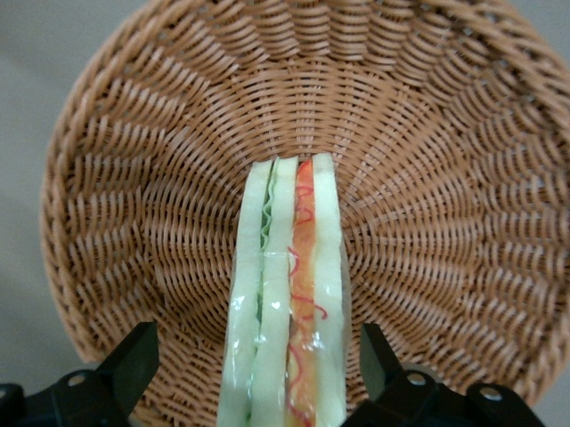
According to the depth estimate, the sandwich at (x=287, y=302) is 14.8cm from the camera.
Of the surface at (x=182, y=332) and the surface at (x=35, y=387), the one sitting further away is the surface at (x=35, y=387).
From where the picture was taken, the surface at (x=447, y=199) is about 20.6cm away.
